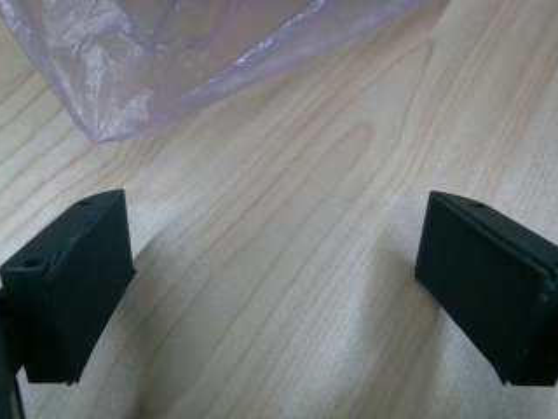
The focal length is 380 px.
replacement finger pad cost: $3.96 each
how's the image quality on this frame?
a bit soft and grainy, but usable
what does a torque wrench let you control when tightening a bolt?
the torque applied to the bolt
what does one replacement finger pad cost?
$3.96
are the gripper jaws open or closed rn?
The jaws are open, with a wide gap between them.
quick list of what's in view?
Two black gripper fingers, a translucent purplish plastic bag and a light wood-grain surface.
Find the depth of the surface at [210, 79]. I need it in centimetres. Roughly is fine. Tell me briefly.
The camera is 12 cm from the surface at [210, 79].
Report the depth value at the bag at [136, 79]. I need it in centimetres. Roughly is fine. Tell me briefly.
Looks like 12 cm.
